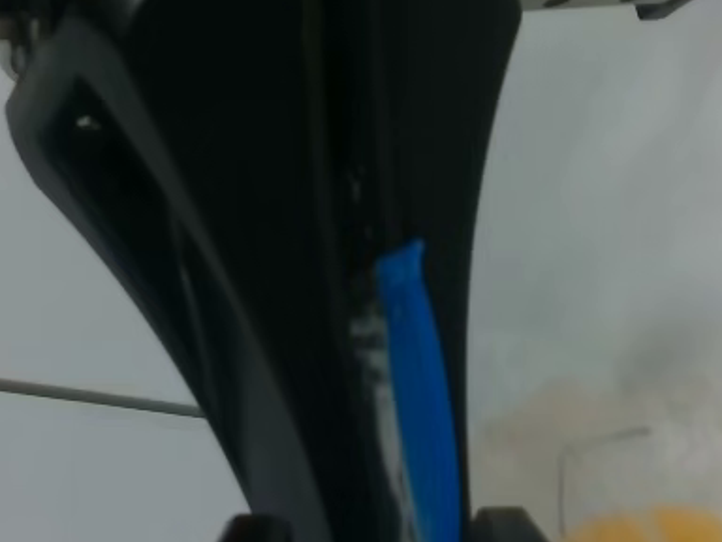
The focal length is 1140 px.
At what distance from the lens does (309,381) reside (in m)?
0.11

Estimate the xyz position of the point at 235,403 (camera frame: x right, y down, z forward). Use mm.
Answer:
(-13, 14, 122)

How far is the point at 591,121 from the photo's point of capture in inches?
14.49

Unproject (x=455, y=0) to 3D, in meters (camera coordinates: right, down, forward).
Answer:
(0.010, -0.028, 0.118)

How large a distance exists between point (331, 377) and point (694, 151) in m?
0.24

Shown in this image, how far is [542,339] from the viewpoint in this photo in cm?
36.8

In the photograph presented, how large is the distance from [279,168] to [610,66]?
0.28 meters

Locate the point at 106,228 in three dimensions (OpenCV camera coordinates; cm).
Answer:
(-2.9, -0.5, 12.9)

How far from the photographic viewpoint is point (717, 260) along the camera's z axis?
0.31m

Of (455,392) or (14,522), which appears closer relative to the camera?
(455,392)

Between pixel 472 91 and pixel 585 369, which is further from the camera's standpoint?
pixel 585 369

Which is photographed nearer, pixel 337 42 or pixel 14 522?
pixel 337 42

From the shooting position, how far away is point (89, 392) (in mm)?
600

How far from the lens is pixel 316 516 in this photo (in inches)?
4.43

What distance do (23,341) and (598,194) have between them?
345 mm

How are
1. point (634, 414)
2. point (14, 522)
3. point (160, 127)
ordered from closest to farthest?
1. point (160, 127)
2. point (634, 414)
3. point (14, 522)

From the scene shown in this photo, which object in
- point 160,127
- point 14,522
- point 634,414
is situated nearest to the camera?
point 160,127

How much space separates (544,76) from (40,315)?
31.5 cm

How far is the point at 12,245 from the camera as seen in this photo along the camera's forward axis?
0.59m

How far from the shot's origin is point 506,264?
1.291 ft

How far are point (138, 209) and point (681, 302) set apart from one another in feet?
0.73

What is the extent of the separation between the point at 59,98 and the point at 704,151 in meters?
0.24

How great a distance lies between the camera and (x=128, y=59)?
101mm
